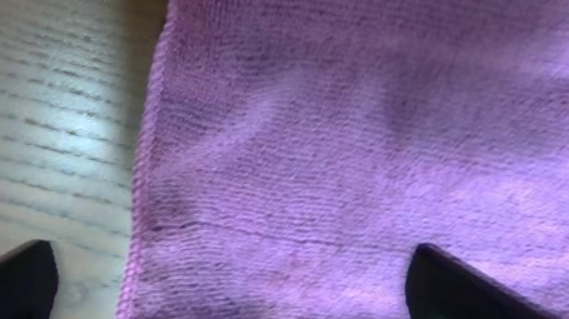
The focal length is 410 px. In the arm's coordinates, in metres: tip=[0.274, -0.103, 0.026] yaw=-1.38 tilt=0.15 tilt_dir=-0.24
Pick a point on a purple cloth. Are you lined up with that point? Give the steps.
Purple cloth: at (384, 116)
Where the gripper would land: (217, 190)
Offset right in the picture ≈ 0.051 m
Offset up in the picture ≈ 0.025 m
Picture right, in the arm's axes = (cos(yaw), sin(yaw)) = (cos(-1.38), sin(-1.38)) = (0.190, -0.982)
Picture up, in the arm's axes = (-sin(yaw), cos(yaw)) = (0.982, 0.190)
Move = offset right · picture right + offset up · picture up = 0.051 · (0.190, -0.982) + 0.025 · (0.982, 0.190) = (0.034, -0.045) m
Goal = tip + move = (0.274, -0.103) + (0.034, -0.045) = (0.308, -0.148) m
Distance to move = √(0.034² + (-0.045)²) = 0.056 m
Lined up (within 0.02 m)? 0.056 ≥ 0.02, so no
